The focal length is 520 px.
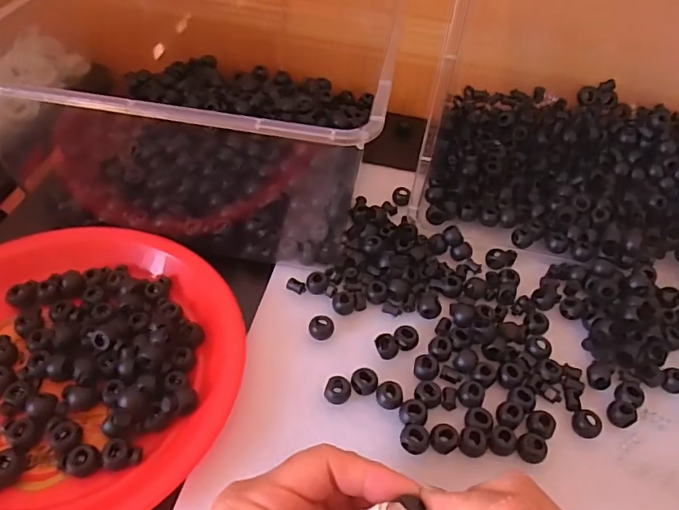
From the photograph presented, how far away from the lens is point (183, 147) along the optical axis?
437 mm

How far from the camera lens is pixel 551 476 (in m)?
0.314

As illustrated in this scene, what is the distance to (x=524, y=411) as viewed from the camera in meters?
0.333

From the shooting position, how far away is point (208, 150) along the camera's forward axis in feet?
1.451

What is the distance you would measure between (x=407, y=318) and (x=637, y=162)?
280 millimetres

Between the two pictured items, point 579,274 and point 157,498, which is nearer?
point 157,498

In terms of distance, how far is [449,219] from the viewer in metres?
0.441

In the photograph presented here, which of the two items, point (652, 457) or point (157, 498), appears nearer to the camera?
point (157, 498)

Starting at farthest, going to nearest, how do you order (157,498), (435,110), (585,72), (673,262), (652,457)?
1. (585,72)
2. (673,262)
3. (435,110)
4. (652,457)
5. (157,498)

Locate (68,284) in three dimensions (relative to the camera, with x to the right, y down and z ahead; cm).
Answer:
(-19.8, 2.2, 37.7)

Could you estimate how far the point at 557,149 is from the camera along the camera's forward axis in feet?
1.580

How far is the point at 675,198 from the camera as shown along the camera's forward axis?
46.1 cm

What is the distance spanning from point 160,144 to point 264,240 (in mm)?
129

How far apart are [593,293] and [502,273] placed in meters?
0.070

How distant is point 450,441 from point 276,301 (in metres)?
0.157

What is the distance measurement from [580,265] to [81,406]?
1.242ft

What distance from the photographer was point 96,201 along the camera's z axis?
41.3 cm

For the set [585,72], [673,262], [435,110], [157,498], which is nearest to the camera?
[157,498]

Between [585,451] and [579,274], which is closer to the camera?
[585,451]

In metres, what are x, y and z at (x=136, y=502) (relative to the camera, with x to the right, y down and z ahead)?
(-0.110, 0.134, 0.281)

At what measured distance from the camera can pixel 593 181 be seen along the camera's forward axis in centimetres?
47.1

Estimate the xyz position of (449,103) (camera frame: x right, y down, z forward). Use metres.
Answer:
(0.107, -0.148, 0.503)

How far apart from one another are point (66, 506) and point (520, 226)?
382 millimetres
